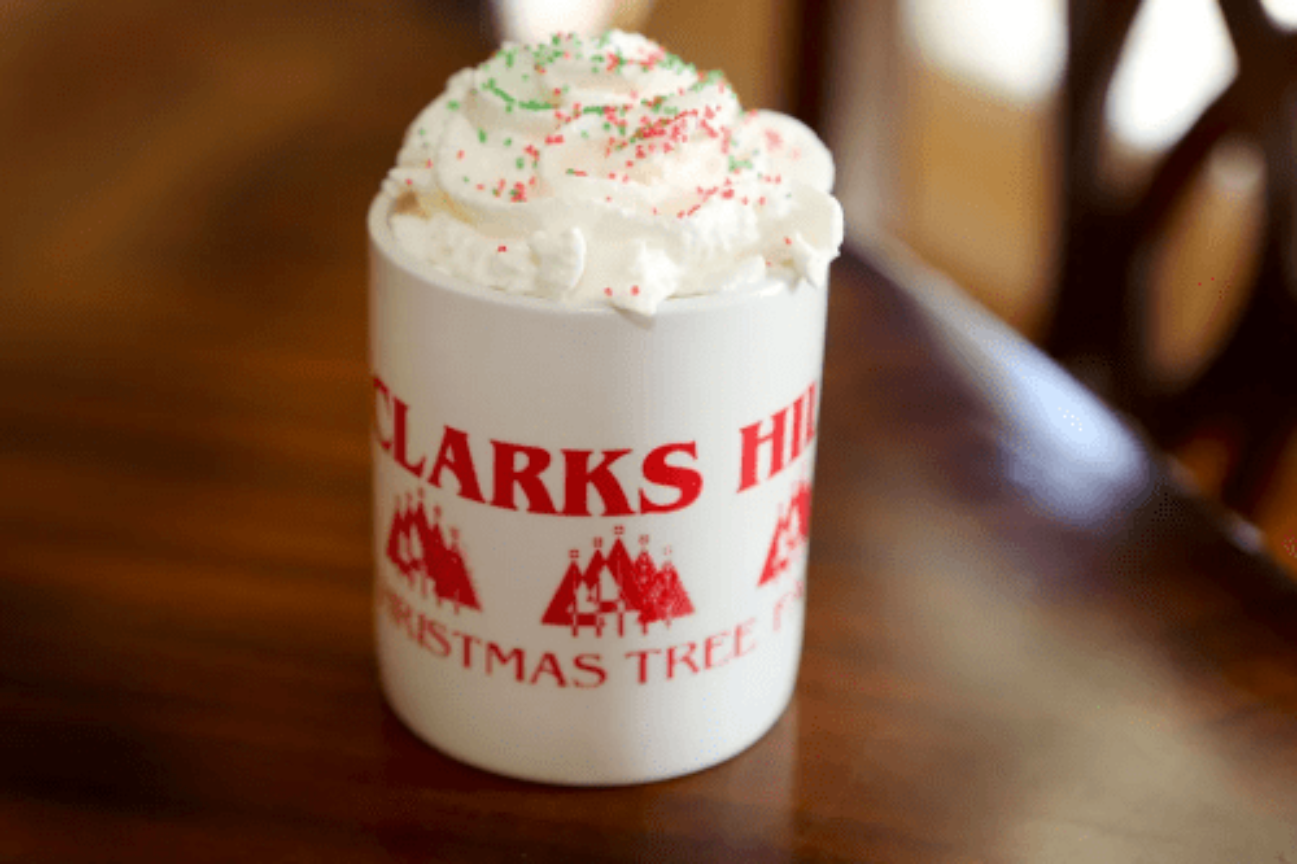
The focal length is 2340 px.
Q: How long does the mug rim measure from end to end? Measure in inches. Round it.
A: 3
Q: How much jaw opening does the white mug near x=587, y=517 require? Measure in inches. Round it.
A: 3
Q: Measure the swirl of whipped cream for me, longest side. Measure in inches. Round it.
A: 3
